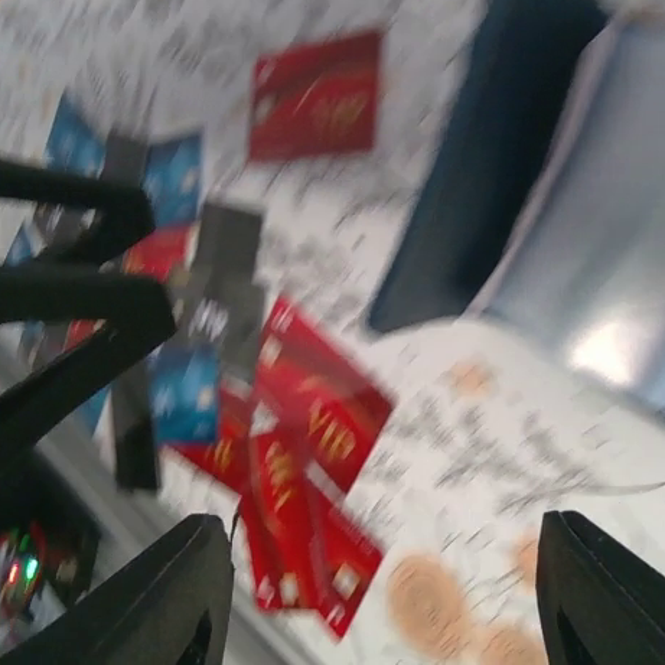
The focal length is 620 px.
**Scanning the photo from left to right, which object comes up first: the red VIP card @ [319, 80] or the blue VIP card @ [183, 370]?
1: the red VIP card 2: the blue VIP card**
2

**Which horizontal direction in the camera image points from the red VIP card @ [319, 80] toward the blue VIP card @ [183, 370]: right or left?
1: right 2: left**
2

